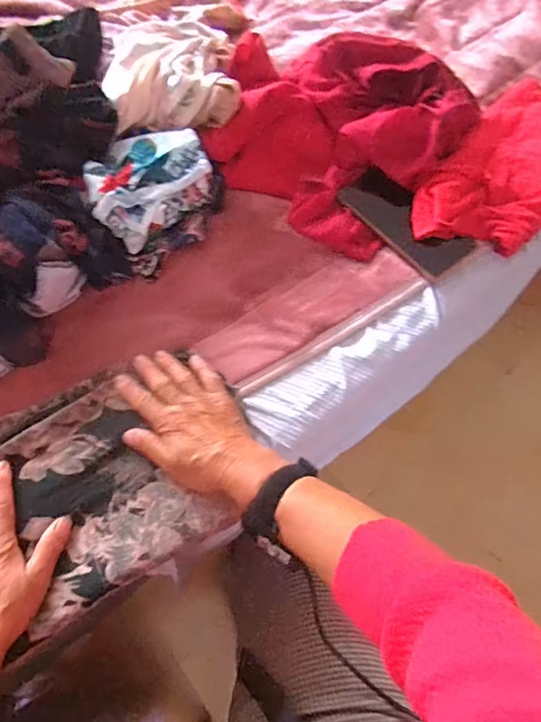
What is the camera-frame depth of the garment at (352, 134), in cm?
61.1
